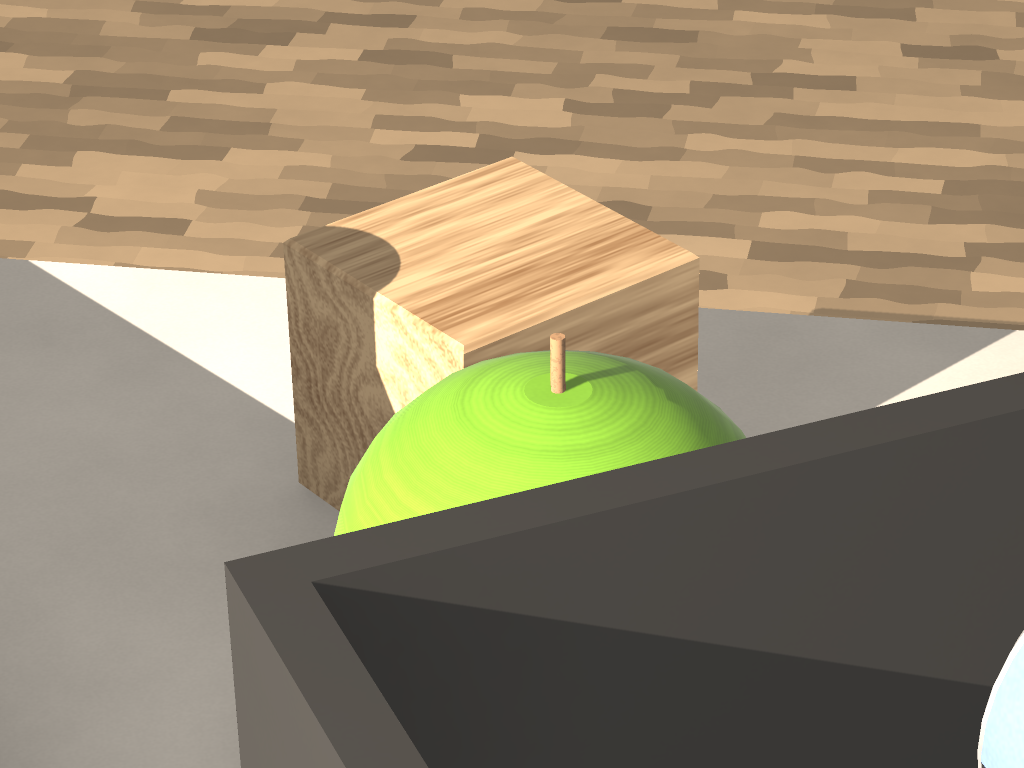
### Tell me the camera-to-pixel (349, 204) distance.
232 cm

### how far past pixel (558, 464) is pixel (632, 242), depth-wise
9 cm

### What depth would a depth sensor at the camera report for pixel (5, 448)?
62 cm

